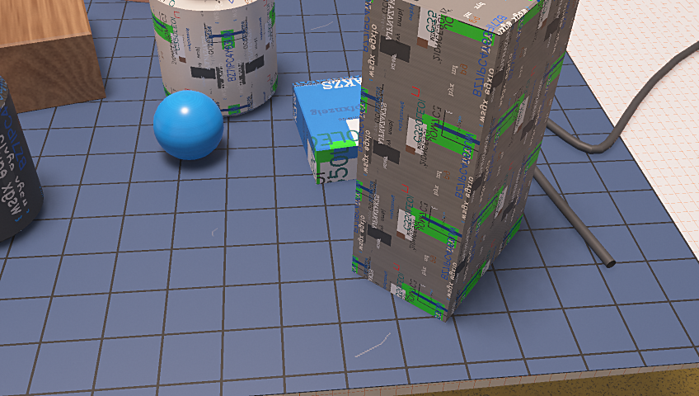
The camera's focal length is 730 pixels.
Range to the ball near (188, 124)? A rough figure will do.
The camera is 43 centimeters from the ball near (188, 124).
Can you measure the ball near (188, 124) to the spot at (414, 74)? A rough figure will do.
Roughly 18 centimeters in a straight line.
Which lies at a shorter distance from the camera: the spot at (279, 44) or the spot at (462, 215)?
The spot at (462, 215) sits closer.
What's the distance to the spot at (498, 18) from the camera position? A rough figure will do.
The depth is 27 centimeters.
